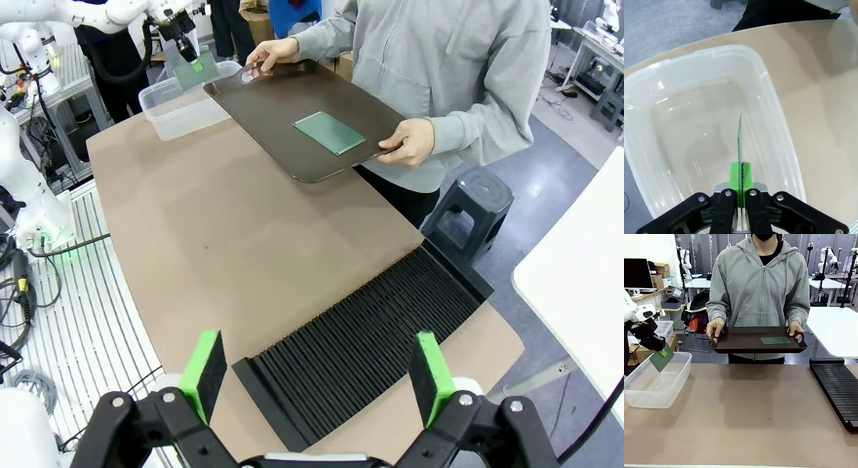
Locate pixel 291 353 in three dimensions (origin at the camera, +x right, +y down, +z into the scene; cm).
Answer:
(-3.4, 19.2, 57.8)

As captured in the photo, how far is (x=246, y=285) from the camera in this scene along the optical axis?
67.2 cm

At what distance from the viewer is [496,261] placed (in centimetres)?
173.3

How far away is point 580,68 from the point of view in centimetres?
296.4

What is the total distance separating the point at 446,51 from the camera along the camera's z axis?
1.859ft

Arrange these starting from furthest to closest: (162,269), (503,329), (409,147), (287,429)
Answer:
(162,269) → (503,329) → (409,147) → (287,429)

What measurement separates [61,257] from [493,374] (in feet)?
3.720

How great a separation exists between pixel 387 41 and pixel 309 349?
25.04 inches

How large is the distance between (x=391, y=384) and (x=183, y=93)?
3.315 feet

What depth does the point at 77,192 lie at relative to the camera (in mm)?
989

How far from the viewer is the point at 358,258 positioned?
715 mm

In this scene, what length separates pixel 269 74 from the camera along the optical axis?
770 mm

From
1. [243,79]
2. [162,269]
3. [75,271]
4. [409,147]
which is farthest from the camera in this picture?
[75,271]

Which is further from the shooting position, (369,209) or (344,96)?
(369,209)

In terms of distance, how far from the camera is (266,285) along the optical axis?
0.673 meters

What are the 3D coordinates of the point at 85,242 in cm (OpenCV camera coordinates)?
(-63.4, 0.3, 83.9)

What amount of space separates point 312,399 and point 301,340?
0.352ft

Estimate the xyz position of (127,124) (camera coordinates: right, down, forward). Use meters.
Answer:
(-0.587, -0.374, 0.971)

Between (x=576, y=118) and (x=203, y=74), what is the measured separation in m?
3.650

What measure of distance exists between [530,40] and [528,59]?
1.54 inches

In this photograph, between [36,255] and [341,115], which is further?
[36,255]

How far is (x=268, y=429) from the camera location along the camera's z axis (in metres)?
0.518

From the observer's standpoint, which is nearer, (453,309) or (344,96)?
(453,309)
